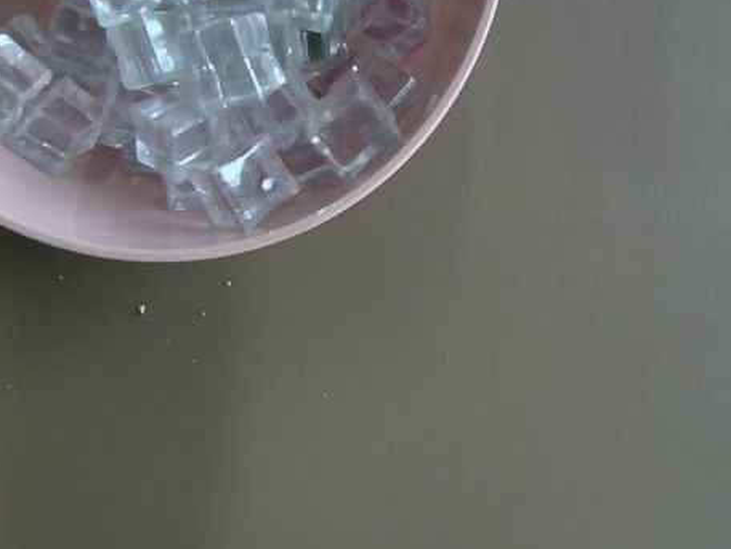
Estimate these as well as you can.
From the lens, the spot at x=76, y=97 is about 0.252 m away.
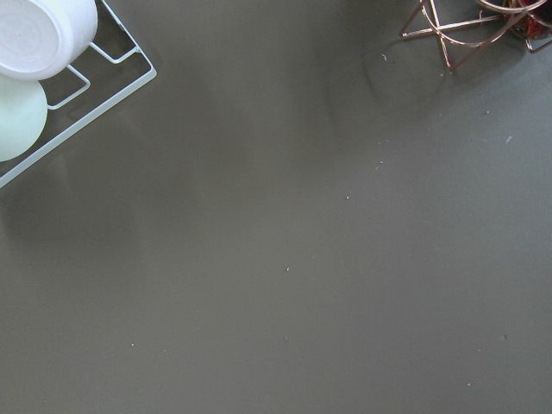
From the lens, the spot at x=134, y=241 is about 0.373 m away.
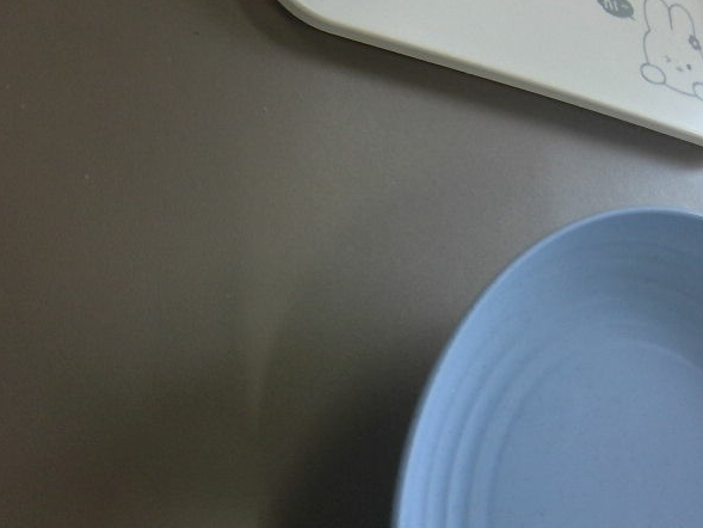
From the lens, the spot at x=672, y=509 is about 0.212 m away.
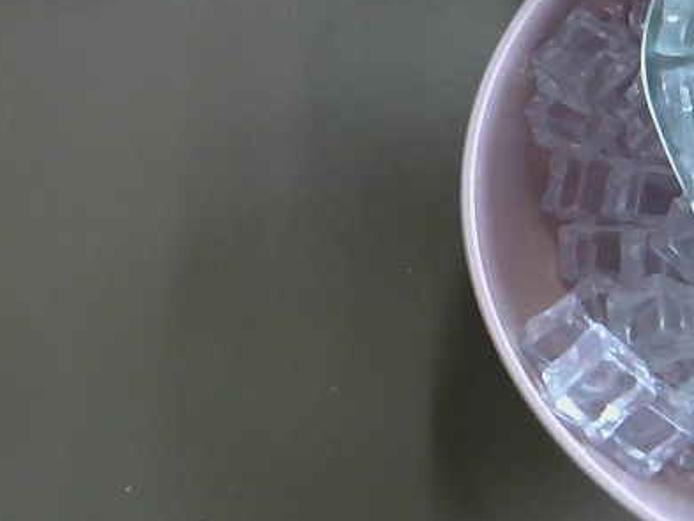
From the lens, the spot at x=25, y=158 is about 0.343 m away.
